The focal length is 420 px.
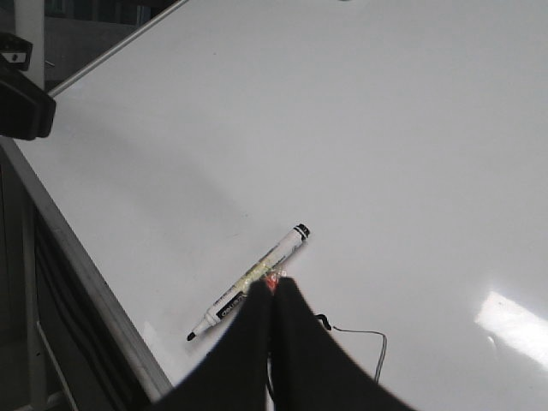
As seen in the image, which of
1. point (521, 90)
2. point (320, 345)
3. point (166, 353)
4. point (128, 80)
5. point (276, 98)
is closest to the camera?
point (320, 345)

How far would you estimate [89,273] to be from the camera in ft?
1.394

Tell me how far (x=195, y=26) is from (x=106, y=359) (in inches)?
18.93

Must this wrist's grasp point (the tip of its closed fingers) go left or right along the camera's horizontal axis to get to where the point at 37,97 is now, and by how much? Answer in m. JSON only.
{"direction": "left", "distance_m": 0.117}

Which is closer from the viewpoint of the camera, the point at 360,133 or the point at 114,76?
the point at 360,133

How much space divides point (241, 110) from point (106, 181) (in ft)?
0.604

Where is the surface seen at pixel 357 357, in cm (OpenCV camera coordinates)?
(6.1, 12.1, 31.8)

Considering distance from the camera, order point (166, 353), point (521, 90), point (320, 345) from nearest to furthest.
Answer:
point (320, 345) → point (166, 353) → point (521, 90)

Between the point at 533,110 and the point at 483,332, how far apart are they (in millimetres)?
220

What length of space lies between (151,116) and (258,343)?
51.9cm

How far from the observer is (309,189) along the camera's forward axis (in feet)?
1.376

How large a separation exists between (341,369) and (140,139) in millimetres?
508

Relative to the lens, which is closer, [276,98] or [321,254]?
[321,254]

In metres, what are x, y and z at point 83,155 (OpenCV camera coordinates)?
(-0.250, -0.053, 0.545)

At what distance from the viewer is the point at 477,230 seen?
34.6 centimetres

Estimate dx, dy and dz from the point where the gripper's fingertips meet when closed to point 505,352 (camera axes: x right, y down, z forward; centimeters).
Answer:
(15.7, 7.6, 17.6)

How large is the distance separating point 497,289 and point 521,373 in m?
0.059

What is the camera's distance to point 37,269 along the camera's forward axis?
713 mm

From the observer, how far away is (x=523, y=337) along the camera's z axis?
0.968 ft

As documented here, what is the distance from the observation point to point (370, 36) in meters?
0.521

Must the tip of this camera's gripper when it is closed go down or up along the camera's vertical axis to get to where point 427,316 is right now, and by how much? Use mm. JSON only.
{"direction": "down", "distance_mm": 59}

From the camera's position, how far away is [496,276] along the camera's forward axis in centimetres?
32.3

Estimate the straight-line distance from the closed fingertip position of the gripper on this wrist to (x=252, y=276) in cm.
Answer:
24.5

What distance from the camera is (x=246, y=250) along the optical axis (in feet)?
1.309

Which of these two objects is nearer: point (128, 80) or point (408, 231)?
point (408, 231)

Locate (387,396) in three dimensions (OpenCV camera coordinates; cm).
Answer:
(1.7, 3.0, 6.3)

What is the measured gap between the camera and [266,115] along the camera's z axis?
1.631 feet
